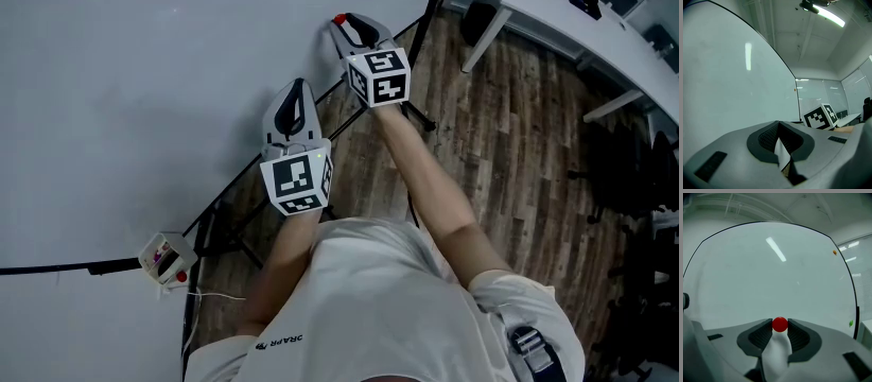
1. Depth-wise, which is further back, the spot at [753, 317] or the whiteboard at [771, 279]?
whiteboard at [771, 279]
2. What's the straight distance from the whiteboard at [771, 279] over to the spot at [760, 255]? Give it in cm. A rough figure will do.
10
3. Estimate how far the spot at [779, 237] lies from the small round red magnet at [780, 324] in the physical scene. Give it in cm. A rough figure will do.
32
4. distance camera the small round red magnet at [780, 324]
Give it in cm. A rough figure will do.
10
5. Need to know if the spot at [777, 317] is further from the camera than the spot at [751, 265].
nope
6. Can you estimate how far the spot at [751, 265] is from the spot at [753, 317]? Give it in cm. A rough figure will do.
15
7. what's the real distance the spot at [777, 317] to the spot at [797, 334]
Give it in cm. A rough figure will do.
8
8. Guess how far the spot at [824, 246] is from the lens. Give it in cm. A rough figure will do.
24
